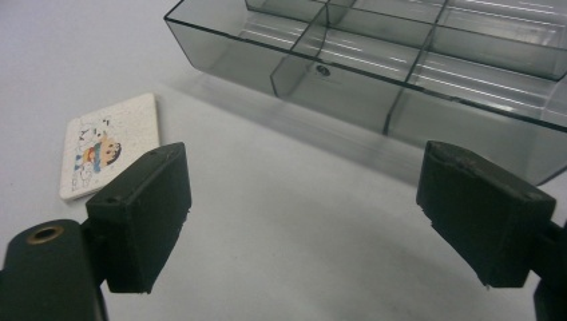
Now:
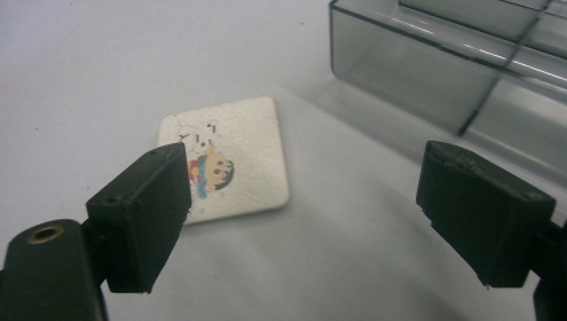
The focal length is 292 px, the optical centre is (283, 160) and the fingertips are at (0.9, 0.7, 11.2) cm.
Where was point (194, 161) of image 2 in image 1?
[92, 148]
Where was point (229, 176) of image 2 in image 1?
[117, 153]
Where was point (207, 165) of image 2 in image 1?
[102, 148]
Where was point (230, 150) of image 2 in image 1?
[119, 135]
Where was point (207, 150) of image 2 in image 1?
[102, 138]
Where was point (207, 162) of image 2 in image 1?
[102, 146]
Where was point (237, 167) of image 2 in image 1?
[123, 146]
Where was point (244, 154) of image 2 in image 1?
[129, 136]
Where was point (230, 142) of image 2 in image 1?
[119, 130]
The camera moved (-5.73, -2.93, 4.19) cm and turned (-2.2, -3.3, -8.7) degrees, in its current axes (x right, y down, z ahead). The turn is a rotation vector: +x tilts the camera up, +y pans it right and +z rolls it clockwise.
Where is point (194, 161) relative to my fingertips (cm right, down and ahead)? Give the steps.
In image 1: (92, 148)
Lens distortion: small
With the camera's turn undone = (92, 148) rotated by (2.2, 3.3, 8.7) degrees = (119, 111)
Parallax in x = 119 - 194 = -75 px
Pixels from centre = 119 - 283 = -164 px
Depth = (focal length * move right - pixels from centre * move ahead) / parallax = (292 * (-5.73) - (-164) * 4.19) / (-75) = (-1673.16 - (-687.16)) / (-75) = -986 / (-75) = 13.1 cm
Right of the camera = (x - centre x) * depth / focal length = (194 - 283) * 13.1 / 292 = -4.0 cm
Down from the camera = (y - centre y) * depth / focal length = (161 - 160) * 13.1 / 292 = 0.0 cm
Offset = (right, down, depth) - fingertips = (-4.0, 0.0, 13.1) - (0.9, 0.7, 11.2) = (-4.9, -0.7, 1.9) cm
If I closed now, would that point be between the fingertips? no
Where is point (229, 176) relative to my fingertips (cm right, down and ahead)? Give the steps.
In image 1: (117, 153)
Lens distortion: small
With the camera's turn undone = (117, 153) rotated by (2.2, 3.3, 8.7) degrees = (142, 119)
Parallax in x = 142 - 229 = -87 px
Pixels from centre = 142 - 283 = -141 px
Depth = (focal length * move right - pixels from centre * move ahead) / parallax = (292 * (-5.73) - (-141) * 4.19) / (-87) = (-1673.16 - (-590.79)) / (-87) = -1082.37 / (-87) = 12.4 cm
Right of the camera = (x - centre x) * depth / focal length = (229 - 283) * 12.4 / 292 = -2.3 cm
Down from the camera = (y - centre y) * depth / focal length = (176 - 160) * 12.4 / 292 = 0.7 cm
Offset = (right, down, depth) - fingertips = (-2.3, 0.7, 12.4) - (0.9, 0.7, 11.2) = (-3.2, 0.0, 1.2) cm
If I closed now, would that point be between the fingertips? maybe
